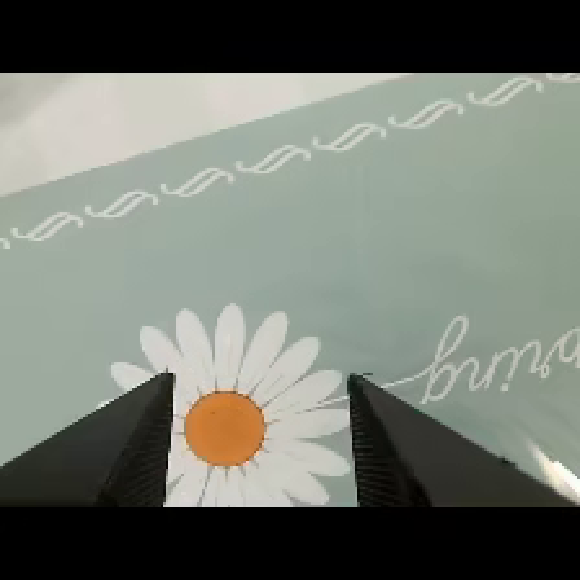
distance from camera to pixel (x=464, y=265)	0.29 m
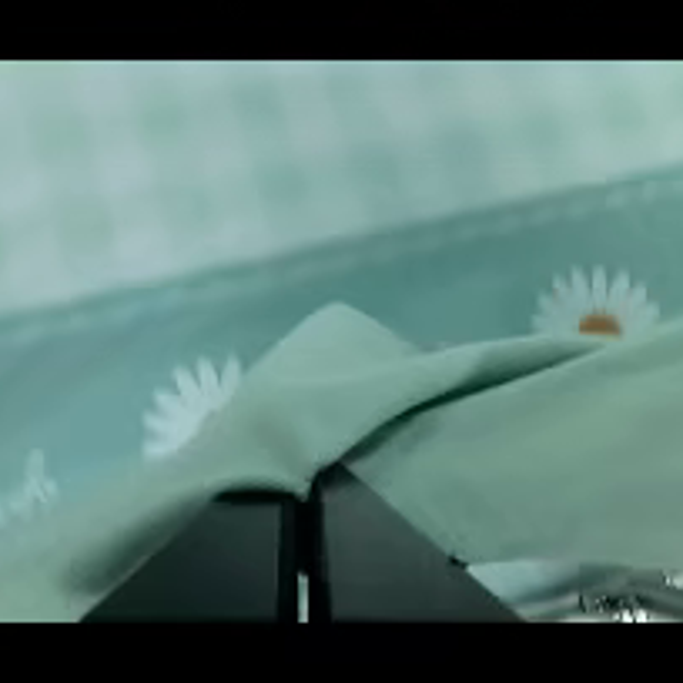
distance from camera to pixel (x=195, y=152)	0.62 m
